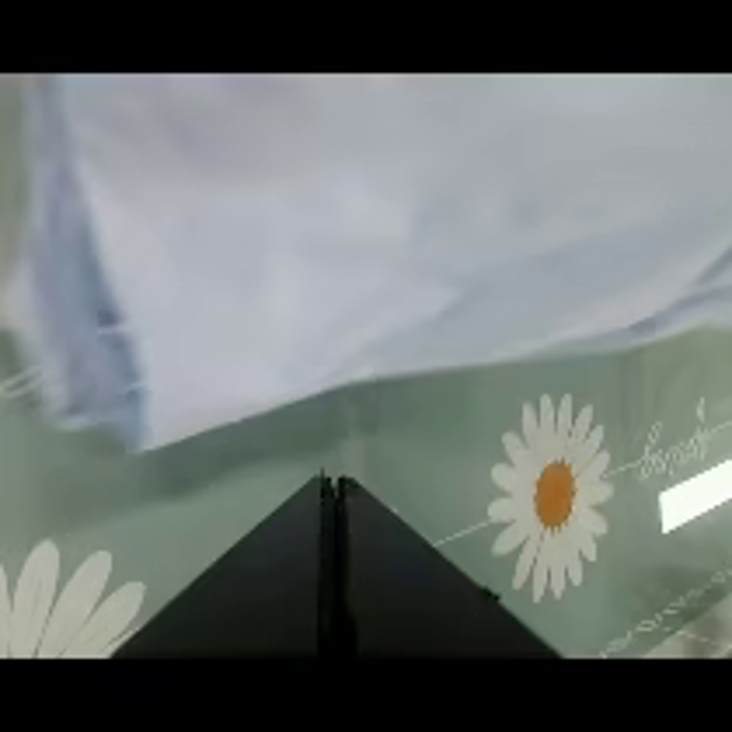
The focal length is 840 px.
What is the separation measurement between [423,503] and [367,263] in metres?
0.12

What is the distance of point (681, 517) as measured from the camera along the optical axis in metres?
0.57

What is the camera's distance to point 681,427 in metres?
0.57

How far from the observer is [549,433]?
474 mm

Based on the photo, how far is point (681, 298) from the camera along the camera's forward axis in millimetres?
566

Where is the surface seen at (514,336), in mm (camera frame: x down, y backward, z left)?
(-16, -452, -79)

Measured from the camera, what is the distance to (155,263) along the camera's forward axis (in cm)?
31.2

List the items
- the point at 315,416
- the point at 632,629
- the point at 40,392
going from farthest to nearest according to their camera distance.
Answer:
1. the point at 632,629
2. the point at 315,416
3. the point at 40,392

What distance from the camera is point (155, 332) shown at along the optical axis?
1.024 feet

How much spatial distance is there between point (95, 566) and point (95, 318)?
0.09 metres

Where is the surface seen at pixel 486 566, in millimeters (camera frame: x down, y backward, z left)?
(106, -441, -63)

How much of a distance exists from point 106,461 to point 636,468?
0.36 m

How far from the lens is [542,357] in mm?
469

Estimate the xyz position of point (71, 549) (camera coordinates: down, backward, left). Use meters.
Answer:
(0.065, -0.292, 0.104)

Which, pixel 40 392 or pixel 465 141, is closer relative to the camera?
pixel 40 392

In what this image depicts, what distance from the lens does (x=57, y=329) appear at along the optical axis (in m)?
0.29

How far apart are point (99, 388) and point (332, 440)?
0.365ft

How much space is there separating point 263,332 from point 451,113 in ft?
0.52

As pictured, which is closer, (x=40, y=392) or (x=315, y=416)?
(x=40, y=392)

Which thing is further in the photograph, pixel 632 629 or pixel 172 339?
pixel 632 629

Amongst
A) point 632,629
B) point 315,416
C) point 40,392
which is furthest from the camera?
point 632,629

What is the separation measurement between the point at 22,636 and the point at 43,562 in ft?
0.08

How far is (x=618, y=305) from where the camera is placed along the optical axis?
20.41 inches
